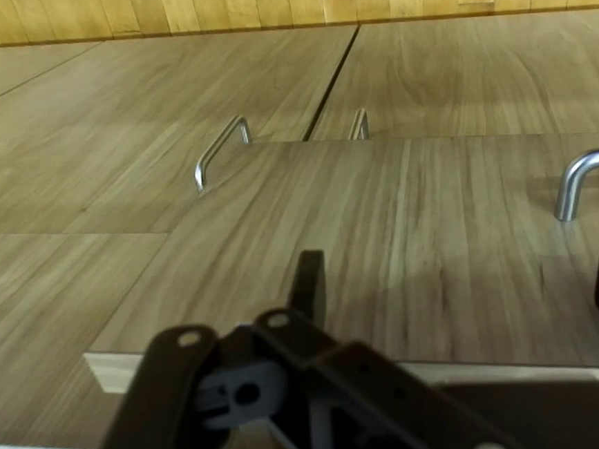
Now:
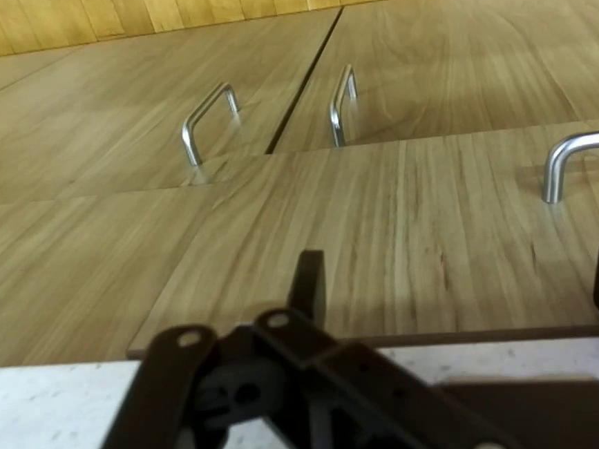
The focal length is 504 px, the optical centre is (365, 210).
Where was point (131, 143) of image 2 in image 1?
[143, 169]
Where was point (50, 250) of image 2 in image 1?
[61, 294]
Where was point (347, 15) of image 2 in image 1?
[363, 37]
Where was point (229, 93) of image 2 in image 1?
[242, 126]
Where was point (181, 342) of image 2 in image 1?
on the gripper
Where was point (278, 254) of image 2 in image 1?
hidden
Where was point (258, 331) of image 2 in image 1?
on the gripper
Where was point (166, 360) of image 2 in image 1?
on the gripper
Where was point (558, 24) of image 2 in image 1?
[571, 72]
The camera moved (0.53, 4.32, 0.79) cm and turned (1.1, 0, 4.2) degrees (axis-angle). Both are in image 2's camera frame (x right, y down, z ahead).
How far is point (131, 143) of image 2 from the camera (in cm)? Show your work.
In image 1: (143, 169)
Lens distortion: small
Without the rotation = (143, 169) rotated by (-1.1, 0, -4.2) degrees = (141, 195)
Shift in y = 195 − 143 = 52 px
Pixels from centre = 195 − 210 = -15 px
Depth = (focal length × move down − pixels from centre × move ahead) / shift = (504 × 4.32 − (-15) × 0.79) / 52 = (2177.28 − (-11.85)) / 52 = 2189.13 / 52 = 42.1 cm
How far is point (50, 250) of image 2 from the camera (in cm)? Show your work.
In image 1: (61, 294)
Lens distortion: small
Without the rotation = (61, 294) rotated by (-1.1, 0, -4.2) degrees = (67, 326)
Shift in y = 326 − 250 = 76 px
Pixels from centre = 326 − 210 = 116 px
Depth = (focal length × move down − pixels from centre × move ahead) / shift = (504 × 4.32 − 116 × 0.79) / 76 = (2177.28 − 91.64) / 76 = 2085.64 / 76 = 27.4 cm
